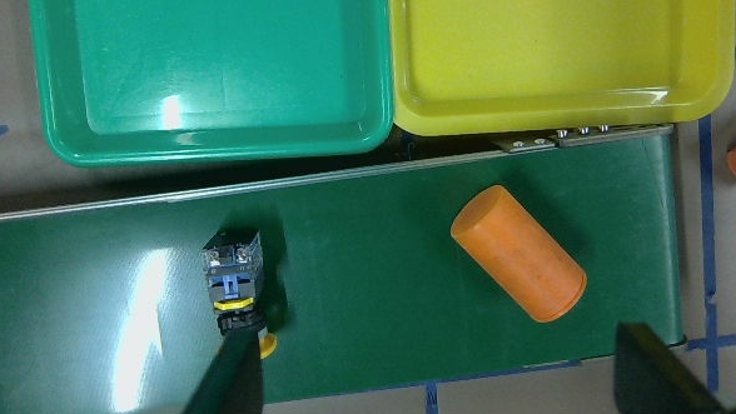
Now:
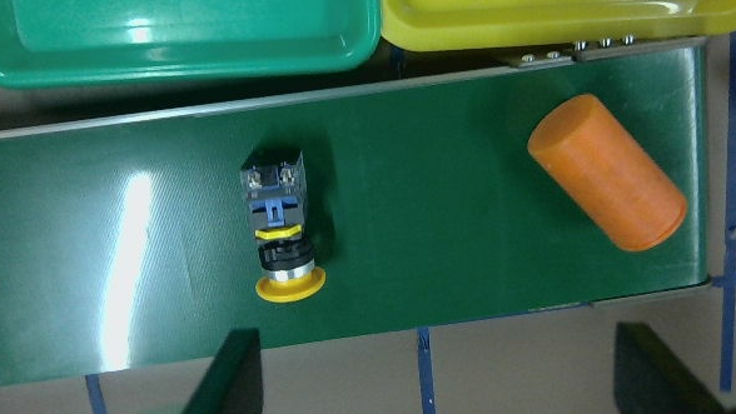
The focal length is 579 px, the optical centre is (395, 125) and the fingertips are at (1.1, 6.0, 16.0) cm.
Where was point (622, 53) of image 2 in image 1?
[597, 140]
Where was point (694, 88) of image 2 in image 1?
[663, 168]
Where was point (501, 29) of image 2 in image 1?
[496, 117]
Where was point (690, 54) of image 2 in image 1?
[658, 140]
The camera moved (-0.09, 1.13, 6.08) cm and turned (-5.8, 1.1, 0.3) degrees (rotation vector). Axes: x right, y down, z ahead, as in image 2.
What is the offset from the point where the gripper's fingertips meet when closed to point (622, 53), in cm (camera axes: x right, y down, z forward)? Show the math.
In image 1: (597, 140)
Lens distortion: small
Without the rotation = (597, 140) rotated by (5.8, -1.1, -0.3) degrees = (585, 80)
Parallax in x = 585 − 622 = -37 px
Pixels from centre = 585 − 395 = 190 px
Depth = (focal length × move right − pixels from centre × move ahead) ÷ parallax = (579 × (-0.09) − 190 × 6.08) ÷ (-37) = (-52.11 − 1155.2) ÷ (-37) = -1207.31 ÷ (-37) = 32.6 cm
Right of the camera = (x − centre x) × depth ÷ focal length = (622 − 395) × 32.6 ÷ 579 = 12.8 cm
Down from the camera = (y − centre y) × depth ÷ focal length = (53 − 125) × 32.6 ÷ 579 = -4.1 cm
From the fingertips = (right, down, depth) − fingertips = (12.8, -4.1, 32.6) − (1.1, 6.0, 16.0) = (11.7, -10.1, 16.6) cm
Would the fingertips close on that exact spot? no
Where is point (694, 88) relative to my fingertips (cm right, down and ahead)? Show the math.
In image 1: (663, 168)
Lens distortion: small
Without the rotation = (663, 168) rotated by (5.8, -1.1, -0.3) degrees = (649, 108)
Parallax in x = 649 − 694 = -45 px
Pixels from centre = 649 − 395 = 254 px
Depth = (focal length × move right − pixels from centre × move ahead) ÷ parallax = (579 × (-0.09) − 254 × 6.08) ÷ (-45) = (-52.11 − 1544.32) ÷ (-45) = -1596.43 ÷ (-45) = 35.5 cm
Right of the camera = (x − centre x) × depth ÷ focal length = (694 − 395) × 35.5 ÷ 579 = 18.3 cm
Down from the camera = (y − centre y) × depth ÷ focal length = (88 − 125) × 35.5 ÷ 579 = -2.3 cm
From the fingertips = (right, down, depth) − fingertips = (18.3, -2.3, 35.5) − (1.1, 6.0, 16.0) = (17.2, -8.3, 19.5) cm
Would the fingertips close on that exact spot? no
